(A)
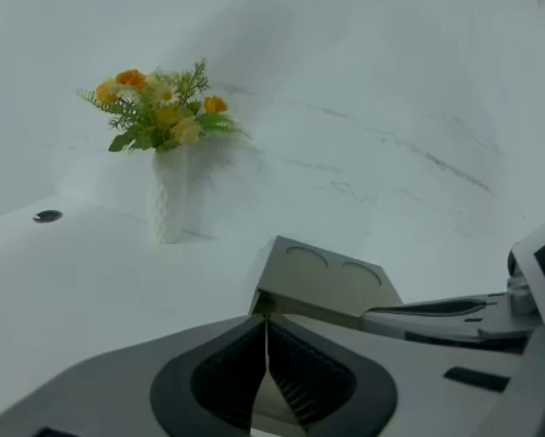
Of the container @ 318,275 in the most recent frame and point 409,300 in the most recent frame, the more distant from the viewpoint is point 409,300 in the most recent frame.
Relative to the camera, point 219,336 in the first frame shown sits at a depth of 7.9 centimeters.
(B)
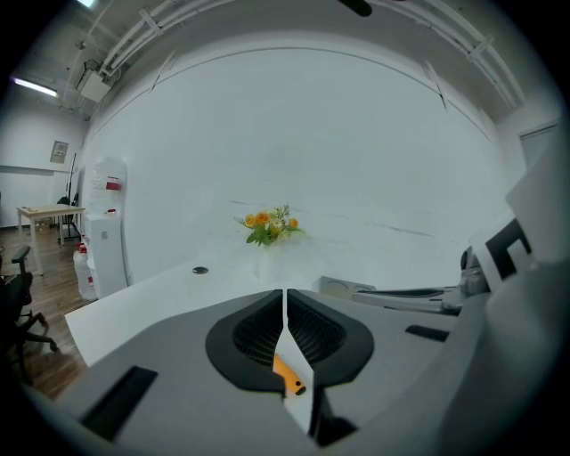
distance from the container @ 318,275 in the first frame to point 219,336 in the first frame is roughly 24.5 centimeters
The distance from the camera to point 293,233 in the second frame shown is 54.1 centimeters.
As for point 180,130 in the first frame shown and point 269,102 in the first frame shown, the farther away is point 269,102 in the first frame shown.
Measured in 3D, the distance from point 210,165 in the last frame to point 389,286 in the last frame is 101.6 centimeters.
